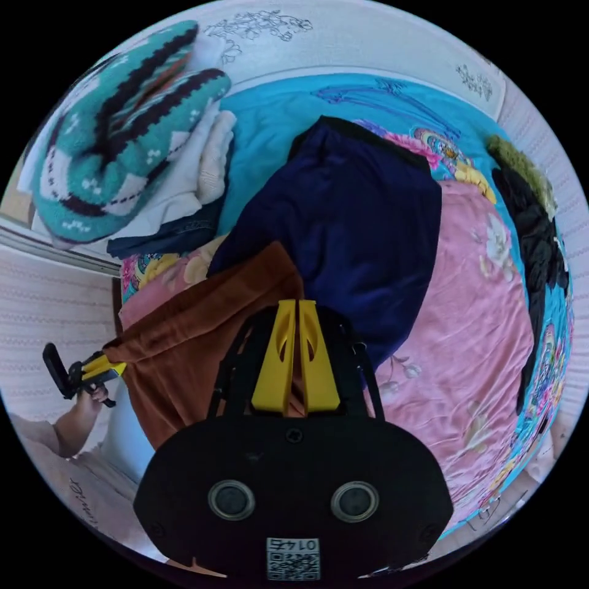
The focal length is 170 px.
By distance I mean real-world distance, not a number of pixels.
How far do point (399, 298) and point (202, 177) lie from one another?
0.991 ft

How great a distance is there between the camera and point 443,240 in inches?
6.99

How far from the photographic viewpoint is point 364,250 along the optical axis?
0.184 m

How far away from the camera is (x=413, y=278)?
17.8 cm

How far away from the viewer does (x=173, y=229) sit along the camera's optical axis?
213mm

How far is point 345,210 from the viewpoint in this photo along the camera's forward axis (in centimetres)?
18.9

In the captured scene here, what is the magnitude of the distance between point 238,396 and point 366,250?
0.189m

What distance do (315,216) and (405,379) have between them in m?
0.232

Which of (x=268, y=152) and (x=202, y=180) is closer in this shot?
(x=202, y=180)

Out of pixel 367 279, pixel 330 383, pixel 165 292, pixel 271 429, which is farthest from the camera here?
pixel 165 292

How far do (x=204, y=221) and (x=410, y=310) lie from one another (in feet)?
1.001

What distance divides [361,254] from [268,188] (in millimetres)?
150

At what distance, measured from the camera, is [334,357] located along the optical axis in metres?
0.077

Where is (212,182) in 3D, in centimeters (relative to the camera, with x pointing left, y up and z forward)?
(12.0, 17.4, 20.1)

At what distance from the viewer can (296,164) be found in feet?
0.654

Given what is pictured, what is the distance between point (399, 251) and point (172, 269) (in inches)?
12.62

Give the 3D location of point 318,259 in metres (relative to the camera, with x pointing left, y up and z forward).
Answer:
(-0.026, 0.046, 0.186)

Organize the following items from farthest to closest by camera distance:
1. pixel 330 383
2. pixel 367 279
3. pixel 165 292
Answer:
1. pixel 165 292
2. pixel 367 279
3. pixel 330 383

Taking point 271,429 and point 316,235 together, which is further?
point 316,235

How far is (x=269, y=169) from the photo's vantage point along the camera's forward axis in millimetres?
237

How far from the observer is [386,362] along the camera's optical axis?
18.1 cm

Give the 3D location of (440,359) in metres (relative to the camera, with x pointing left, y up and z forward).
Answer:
(-0.199, -0.079, 0.177)

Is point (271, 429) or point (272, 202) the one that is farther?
point (272, 202)
